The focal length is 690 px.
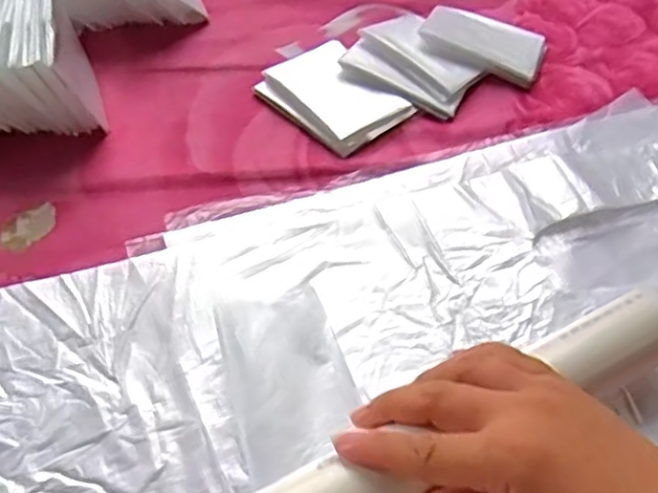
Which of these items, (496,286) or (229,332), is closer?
(229,332)

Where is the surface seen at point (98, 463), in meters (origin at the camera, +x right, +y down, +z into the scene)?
(-0.105, 0.099, 0.319)

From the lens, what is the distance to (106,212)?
1.326ft

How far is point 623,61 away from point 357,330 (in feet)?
0.999

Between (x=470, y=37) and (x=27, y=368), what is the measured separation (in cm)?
35.7

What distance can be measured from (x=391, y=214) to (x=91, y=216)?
0.570 ft

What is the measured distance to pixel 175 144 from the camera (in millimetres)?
440

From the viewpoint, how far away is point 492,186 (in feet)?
1.367

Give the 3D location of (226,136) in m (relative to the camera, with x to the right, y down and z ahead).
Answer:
(-0.066, -0.071, 0.447)

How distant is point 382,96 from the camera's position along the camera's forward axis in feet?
1.514

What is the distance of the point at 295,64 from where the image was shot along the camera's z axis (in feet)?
1.558

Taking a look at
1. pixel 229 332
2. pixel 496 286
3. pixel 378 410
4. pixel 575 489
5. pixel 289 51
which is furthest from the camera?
pixel 289 51

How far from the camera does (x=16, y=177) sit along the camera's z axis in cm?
41.4

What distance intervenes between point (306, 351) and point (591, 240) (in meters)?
0.181

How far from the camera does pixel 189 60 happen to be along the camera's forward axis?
1.599 ft

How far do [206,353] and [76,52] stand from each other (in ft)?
0.750

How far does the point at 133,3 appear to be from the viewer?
0.474 metres

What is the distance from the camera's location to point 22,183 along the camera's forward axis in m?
0.412

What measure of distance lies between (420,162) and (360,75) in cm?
8.0

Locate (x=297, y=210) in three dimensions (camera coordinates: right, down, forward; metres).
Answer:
(-0.018, -0.021, 0.410)

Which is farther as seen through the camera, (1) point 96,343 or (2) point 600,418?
(1) point 96,343

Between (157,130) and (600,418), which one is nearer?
(600,418)

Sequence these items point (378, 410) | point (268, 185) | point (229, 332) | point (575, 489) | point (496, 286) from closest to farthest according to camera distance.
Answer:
point (575, 489), point (378, 410), point (229, 332), point (496, 286), point (268, 185)
